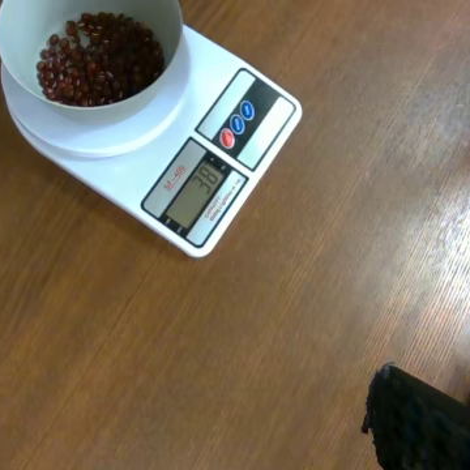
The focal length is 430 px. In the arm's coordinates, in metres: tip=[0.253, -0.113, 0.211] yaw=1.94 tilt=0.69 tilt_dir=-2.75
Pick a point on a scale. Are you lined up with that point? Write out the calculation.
Scale: pixel (210, 157)
Where the gripper would land, going straight down: (181, 351)
Gap right in the picture: about 0.021 m
Gap up in the picture: about 0.144 m
Picture right, in the arm's axes = (cos(yaw), sin(yaw)) = (cos(1.94), sin(1.94)) = (-0.361, 0.933)
Picture up, in the arm's axes = (-sin(yaw), cos(yaw)) = (-0.933, -0.361)
Move = gap right * picture right + gap up * picture up = 0.021 * (-0.361, 0.933) + 0.144 * (-0.933, -0.361) = (-0.142, -0.032) m
New position = tip + move = (0.253, -0.113) + (-0.142, -0.032) = (0.111, -0.145) m
Distance to move = sqrt((-0.142)^2 + (-0.032)^2) = 0.146 m
Lined up (within 0.02 m)? 0.146 >= 0.02, so no
